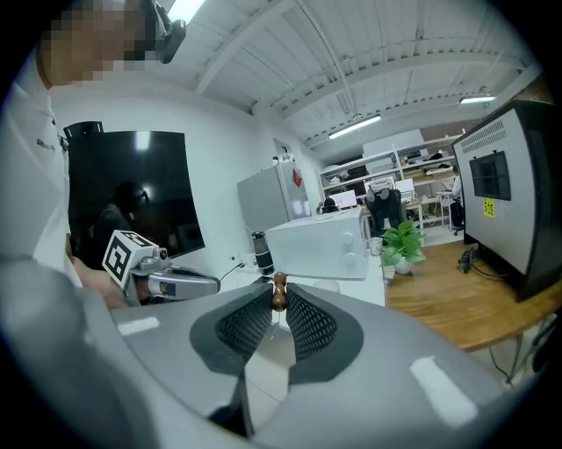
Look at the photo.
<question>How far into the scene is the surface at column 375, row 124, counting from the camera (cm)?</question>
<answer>257.7 cm.</answer>
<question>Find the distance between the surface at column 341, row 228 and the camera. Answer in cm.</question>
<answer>45.8 cm.</answer>
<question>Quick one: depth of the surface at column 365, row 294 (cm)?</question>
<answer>37.2 cm.</answer>
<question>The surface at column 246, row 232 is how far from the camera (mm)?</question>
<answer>1381 mm.</answer>
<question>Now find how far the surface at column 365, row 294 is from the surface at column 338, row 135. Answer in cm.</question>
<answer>314.4 cm.</answer>
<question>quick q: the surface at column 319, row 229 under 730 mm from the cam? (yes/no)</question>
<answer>Yes.</answer>
